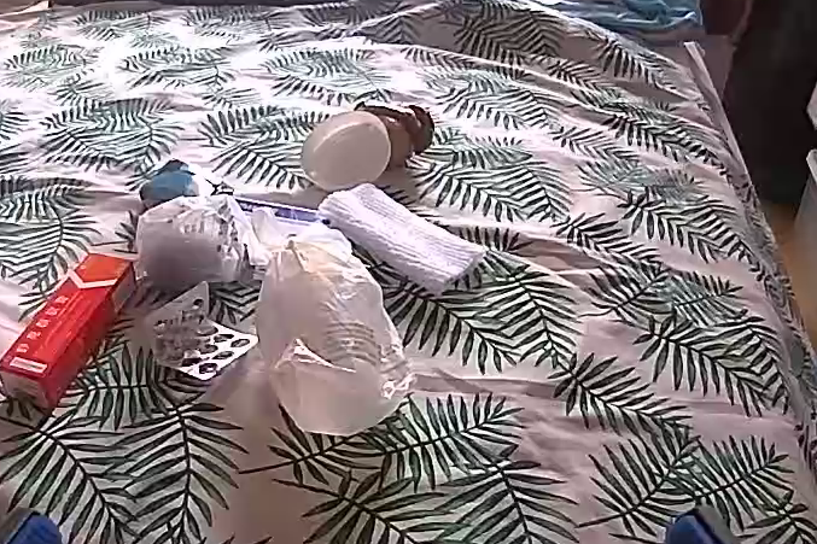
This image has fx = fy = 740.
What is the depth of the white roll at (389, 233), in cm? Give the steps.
Actual size ≈ 13.4 cm
Endpoints: (327, 199), (466, 277)
Size in pixels = √((466 - 327)² + (277 - 199)²) = 159 px
Depth = focal length · actual size / size in pixels = 740 · 13.4 / 159 = 62.4 cm
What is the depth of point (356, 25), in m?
1.067
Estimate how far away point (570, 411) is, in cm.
49.7
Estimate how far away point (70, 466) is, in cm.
43.7
